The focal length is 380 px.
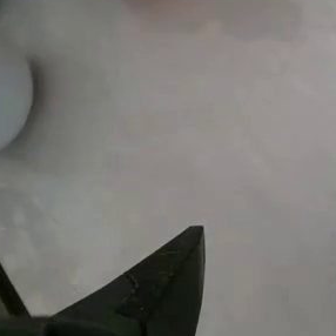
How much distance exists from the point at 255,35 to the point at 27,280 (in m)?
0.317

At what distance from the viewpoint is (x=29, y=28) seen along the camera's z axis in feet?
1.503

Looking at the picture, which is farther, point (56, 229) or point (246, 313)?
point (56, 229)

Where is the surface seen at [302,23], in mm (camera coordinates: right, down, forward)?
(96, -104, 259)

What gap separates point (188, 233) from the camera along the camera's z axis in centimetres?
10.0

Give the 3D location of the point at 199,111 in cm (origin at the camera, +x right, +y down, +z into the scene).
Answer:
(2.6, -4.5, 30.2)

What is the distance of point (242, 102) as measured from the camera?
28.0cm

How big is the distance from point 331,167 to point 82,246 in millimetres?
234

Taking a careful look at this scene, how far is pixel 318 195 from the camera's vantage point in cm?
23.6

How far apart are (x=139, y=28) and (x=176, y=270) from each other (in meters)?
0.316

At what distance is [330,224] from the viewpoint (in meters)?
0.229

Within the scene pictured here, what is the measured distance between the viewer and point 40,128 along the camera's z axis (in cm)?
42.0

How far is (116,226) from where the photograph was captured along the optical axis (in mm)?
339

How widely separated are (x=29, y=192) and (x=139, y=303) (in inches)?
14.86

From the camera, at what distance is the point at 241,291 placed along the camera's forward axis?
0.261 m

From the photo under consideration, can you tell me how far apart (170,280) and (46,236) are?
1.133ft

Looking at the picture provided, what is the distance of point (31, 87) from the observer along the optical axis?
39.0cm

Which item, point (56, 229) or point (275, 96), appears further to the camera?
point (56, 229)

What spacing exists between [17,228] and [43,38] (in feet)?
0.673

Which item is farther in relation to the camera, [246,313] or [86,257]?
[86,257]

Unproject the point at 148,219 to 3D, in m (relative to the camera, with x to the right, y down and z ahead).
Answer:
(-0.014, 0.042, 0.318)
